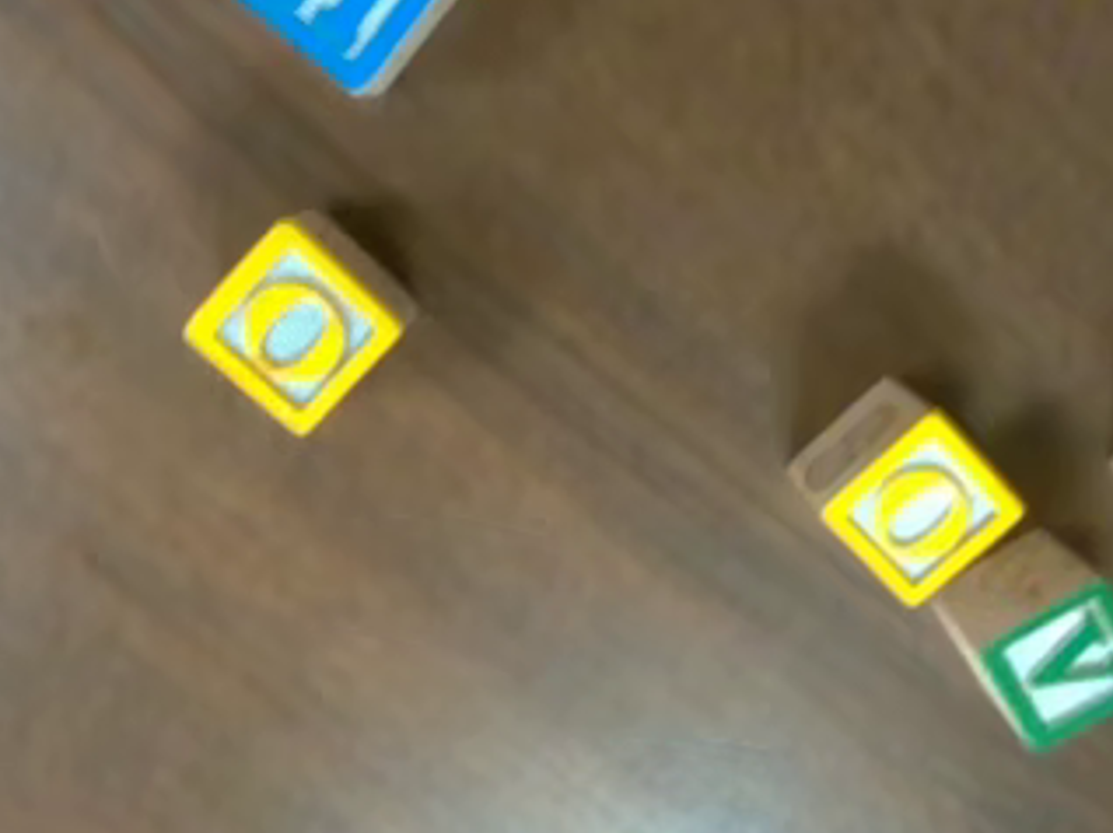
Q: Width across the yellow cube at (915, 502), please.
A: 1.5 in
